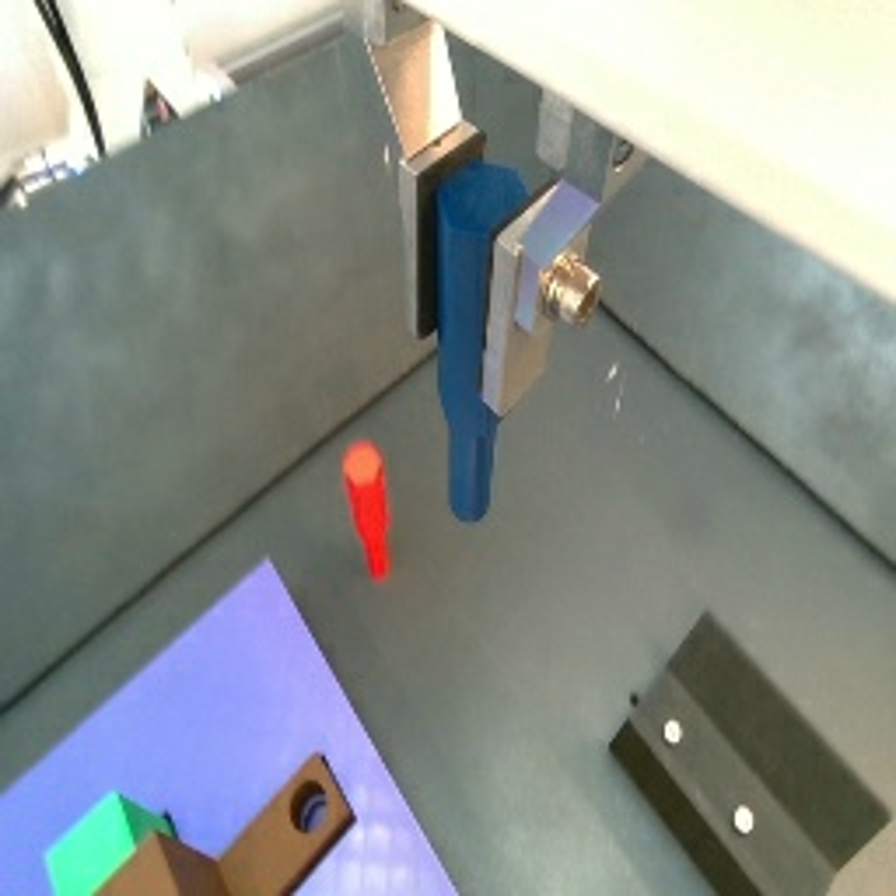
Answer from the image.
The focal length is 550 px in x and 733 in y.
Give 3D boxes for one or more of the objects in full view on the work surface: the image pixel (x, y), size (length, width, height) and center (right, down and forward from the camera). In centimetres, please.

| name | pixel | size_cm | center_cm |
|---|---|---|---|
| red plastic peg | [365, 488] | [2.4, 2.2, 9.9] | [-5.1, 3.8, 36.6] |

